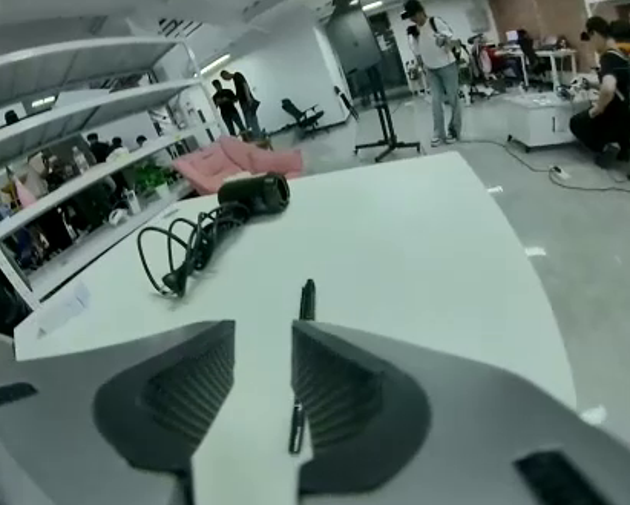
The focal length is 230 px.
Tell me the distance from the camera to the pen.

The camera is 8.2 inches from the pen.

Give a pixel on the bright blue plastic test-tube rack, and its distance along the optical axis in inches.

I'd need a view that shows the bright blue plastic test-tube rack, and this one doesn't.

